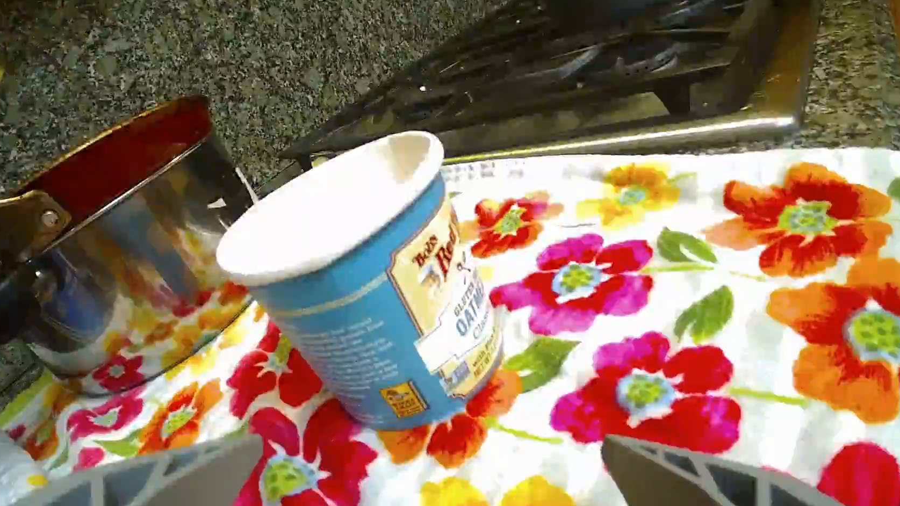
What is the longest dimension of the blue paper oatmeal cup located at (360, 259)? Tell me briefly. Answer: Around 11.1 centimetres long.
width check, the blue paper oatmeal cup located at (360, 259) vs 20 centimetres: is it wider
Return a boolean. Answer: False
